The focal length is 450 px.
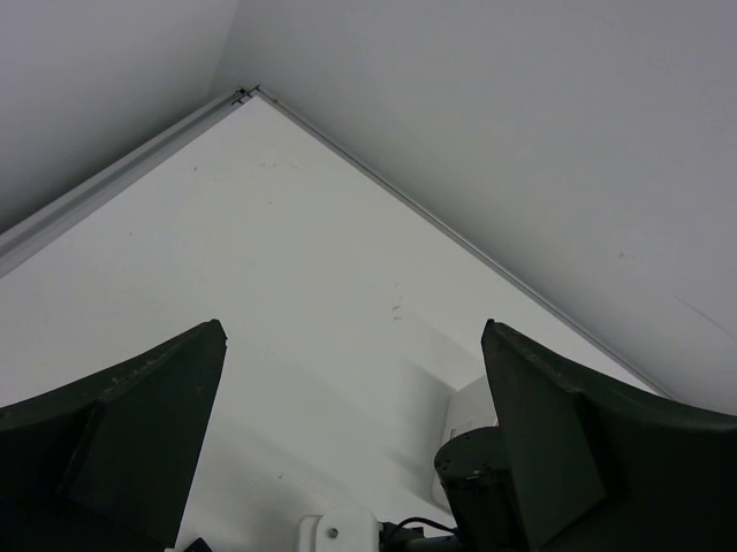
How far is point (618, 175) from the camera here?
715 millimetres

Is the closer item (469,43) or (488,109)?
(469,43)

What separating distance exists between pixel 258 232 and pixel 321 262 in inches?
3.50

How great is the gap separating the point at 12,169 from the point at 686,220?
0.944 m

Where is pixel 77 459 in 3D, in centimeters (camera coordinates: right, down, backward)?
(-5.0, 3.1, -7.6)

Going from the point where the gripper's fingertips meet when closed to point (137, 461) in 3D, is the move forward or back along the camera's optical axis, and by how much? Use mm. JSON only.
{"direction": "back", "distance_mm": 54}

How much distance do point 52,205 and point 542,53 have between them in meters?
0.672

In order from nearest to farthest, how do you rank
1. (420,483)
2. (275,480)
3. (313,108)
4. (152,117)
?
1. (275,480)
2. (420,483)
3. (152,117)
4. (313,108)

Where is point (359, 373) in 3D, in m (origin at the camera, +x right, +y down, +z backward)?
(-0.015, 0.112, -0.525)

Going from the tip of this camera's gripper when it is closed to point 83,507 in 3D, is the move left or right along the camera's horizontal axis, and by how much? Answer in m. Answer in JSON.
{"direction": "left", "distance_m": 0.043}

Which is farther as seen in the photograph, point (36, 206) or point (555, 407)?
point (36, 206)

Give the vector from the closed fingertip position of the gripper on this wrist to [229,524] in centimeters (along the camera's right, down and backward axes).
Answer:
(-11.3, 18.9, -22.5)

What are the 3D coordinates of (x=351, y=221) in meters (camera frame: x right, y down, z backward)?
(-0.031, -0.082, -0.667)

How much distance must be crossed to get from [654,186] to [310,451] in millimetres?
655

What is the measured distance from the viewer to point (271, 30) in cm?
74.5

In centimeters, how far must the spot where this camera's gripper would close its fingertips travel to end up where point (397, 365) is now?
42.2

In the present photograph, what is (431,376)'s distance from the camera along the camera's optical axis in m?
0.577

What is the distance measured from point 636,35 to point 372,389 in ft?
1.891

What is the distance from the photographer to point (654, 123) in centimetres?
65.3

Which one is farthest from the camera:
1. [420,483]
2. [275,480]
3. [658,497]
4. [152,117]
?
[152,117]

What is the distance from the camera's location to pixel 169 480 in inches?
4.32

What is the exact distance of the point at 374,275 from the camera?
62.6cm

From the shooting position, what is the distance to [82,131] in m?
0.574

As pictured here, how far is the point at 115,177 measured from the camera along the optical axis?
57.4cm

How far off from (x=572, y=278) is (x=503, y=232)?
163 millimetres

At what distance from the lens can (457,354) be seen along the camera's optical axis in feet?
2.042

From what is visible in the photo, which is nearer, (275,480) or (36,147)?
(275,480)
